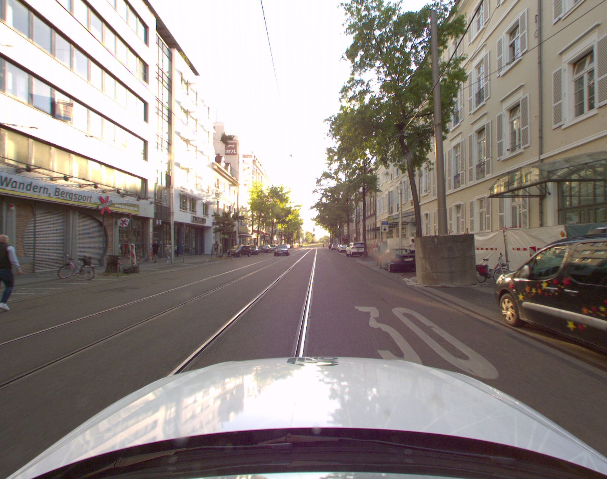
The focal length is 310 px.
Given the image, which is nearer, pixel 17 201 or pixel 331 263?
pixel 17 201

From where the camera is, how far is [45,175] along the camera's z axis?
52.0 feet

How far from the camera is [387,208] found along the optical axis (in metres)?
41.3

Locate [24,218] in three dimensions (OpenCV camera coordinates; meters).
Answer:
(-13.52, -0.99, 15.29)

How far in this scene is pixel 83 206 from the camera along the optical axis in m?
18.4

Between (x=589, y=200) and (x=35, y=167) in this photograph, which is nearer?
(x=589, y=200)

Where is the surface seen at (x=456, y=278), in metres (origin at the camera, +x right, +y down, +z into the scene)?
(5.48, 1.37, 11.02)

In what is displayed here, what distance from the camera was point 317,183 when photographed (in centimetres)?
4907

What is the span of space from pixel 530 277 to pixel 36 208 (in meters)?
20.6

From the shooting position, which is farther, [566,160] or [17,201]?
[17,201]

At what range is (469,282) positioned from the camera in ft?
36.4

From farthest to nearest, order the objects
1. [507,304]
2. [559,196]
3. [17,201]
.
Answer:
1. [17,201]
2. [559,196]
3. [507,304]

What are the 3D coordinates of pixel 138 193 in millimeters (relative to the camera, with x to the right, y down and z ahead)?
(-11689, -3207, 22141)

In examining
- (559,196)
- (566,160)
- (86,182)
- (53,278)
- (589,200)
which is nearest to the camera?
(566,160)

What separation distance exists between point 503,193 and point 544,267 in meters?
8.44

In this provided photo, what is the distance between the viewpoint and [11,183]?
1407 centimetres

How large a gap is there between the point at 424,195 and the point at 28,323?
1020 inches

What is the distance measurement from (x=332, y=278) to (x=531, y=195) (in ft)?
28.5

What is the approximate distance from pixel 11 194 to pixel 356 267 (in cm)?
1783

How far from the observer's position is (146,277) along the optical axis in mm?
14708

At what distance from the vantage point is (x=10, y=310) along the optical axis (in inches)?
294

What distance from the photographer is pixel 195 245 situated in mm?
38989

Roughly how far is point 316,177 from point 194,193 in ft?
65.4
